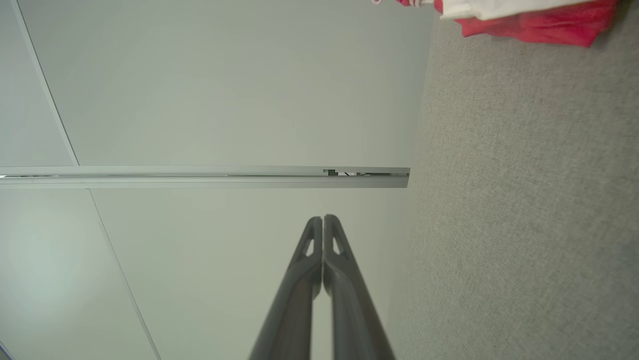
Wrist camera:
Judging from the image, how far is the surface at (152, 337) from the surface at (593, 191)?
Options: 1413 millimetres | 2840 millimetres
1413 millimetres
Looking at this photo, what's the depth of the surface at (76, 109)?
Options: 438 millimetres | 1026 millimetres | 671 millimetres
671 millimetres
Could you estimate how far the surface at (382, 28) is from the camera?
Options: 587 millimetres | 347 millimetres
587 millimetres
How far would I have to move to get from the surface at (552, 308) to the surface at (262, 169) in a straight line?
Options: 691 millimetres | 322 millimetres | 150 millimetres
691 millimetres
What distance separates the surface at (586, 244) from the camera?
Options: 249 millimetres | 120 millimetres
120 millimetres
